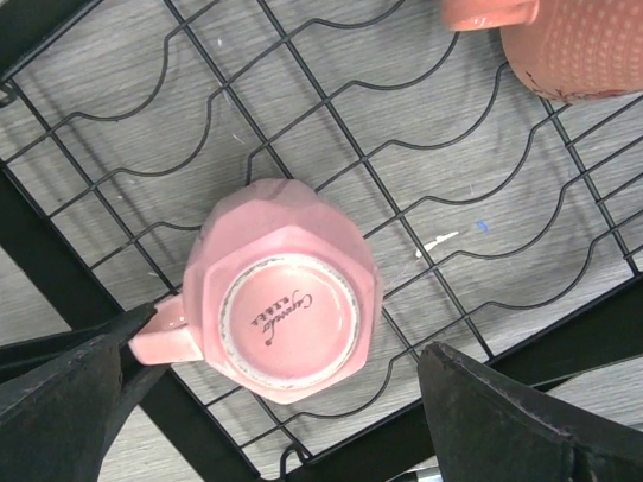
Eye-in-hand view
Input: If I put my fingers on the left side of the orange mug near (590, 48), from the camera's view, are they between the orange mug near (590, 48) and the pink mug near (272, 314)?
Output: yes
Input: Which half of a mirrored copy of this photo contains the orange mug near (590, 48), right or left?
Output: left
